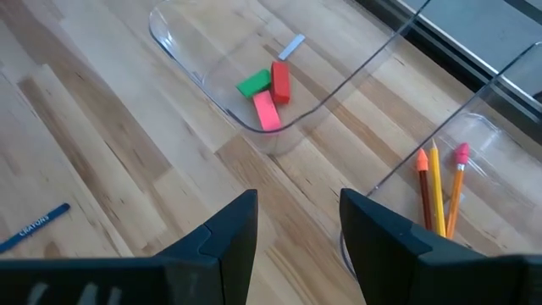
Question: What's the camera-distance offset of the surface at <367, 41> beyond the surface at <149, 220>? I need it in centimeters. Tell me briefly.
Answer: Looks like 5.8 cm.

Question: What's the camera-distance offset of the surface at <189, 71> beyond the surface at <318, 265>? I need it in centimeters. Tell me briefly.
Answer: Looks like 7.1 cm.

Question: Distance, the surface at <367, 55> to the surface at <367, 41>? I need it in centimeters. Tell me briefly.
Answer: It comes to 2.2 cm.

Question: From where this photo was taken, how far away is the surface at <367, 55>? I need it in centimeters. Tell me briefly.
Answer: Roughly 35.2 cm.

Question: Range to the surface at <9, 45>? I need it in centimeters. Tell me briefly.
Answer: Its depth is about 37.2 cm.

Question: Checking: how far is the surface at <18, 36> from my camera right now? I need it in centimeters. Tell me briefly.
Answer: It's about 37.6 cm away.

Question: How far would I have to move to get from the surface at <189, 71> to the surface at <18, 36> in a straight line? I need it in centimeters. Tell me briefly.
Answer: Roughly 25.1 cm in a straight line.

